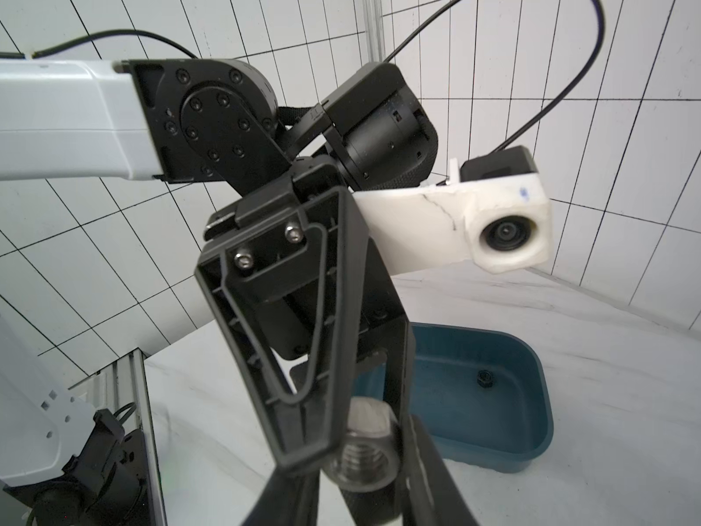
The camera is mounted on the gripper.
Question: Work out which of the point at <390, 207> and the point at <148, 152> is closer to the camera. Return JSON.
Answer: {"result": "point at <390, 207>"}

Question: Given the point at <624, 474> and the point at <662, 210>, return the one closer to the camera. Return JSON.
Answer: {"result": "point at <624, 474>"}

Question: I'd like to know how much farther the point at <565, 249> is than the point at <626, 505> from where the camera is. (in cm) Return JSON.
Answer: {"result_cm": 25.2}

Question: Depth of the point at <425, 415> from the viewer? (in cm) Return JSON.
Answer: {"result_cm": 41.4}

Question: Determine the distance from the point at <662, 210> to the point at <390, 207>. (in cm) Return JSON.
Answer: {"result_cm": 53.7}

